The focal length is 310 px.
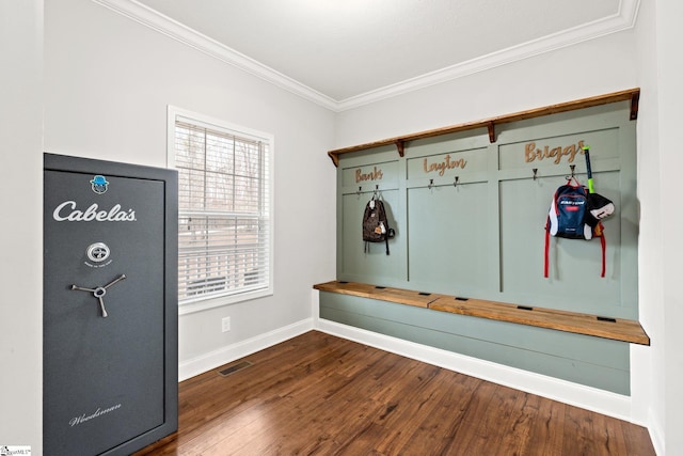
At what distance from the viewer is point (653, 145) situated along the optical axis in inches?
68.8

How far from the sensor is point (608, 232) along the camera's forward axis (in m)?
2.42

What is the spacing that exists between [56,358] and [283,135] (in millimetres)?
2655

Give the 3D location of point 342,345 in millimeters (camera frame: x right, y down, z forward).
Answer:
(6, 1237, 3312)

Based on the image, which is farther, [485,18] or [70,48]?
[485,18]

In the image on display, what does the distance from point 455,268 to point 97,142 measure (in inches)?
124

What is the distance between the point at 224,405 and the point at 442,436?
4.84 feet

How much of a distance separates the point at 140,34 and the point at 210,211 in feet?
4.66

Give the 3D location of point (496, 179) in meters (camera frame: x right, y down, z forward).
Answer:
(1.44, -0.44, 2.91)

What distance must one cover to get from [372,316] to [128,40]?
10.3 feet

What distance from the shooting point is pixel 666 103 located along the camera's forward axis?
1.57 metres

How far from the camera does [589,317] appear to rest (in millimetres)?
2436

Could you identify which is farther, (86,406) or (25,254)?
(86,406)

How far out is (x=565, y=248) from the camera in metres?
2.59

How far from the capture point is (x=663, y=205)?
1570 millimetres

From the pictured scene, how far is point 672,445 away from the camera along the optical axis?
1.53m

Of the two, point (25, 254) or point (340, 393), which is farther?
point (340, 393)

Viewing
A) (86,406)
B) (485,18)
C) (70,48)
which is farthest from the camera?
(485,18)

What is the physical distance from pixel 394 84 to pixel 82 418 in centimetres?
373

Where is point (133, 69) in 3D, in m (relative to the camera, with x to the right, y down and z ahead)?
(-1.53, -1.17, 2.32)

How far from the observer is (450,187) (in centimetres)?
319

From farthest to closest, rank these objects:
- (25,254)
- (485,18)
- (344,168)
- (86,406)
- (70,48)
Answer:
(344,168)
(485,18)
(70,48)
(86,406)
(25,254)

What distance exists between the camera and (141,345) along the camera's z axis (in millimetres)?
1756
